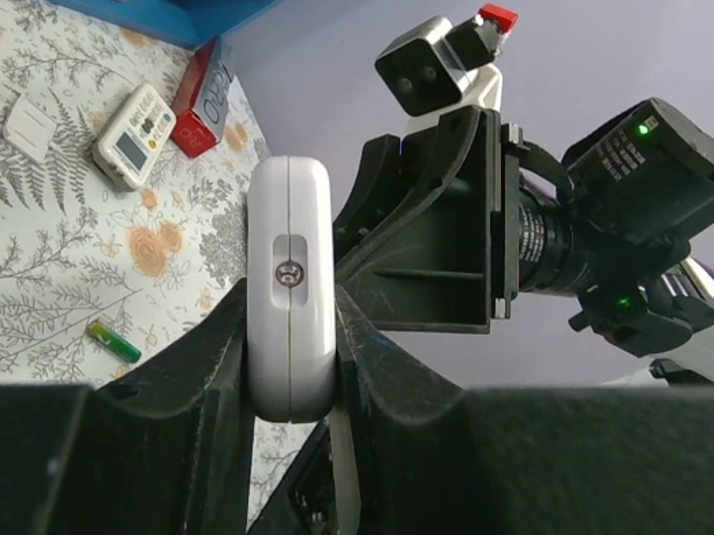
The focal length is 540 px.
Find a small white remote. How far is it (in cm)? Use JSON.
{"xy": [127, 149], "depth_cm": 43.8}
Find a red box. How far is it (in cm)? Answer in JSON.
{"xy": [201, 105], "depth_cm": 54.9}
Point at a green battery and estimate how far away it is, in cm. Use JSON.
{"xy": [97, 330], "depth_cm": 35.5}
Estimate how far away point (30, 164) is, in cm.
36.9
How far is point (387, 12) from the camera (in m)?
0.758
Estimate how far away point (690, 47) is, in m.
0.643
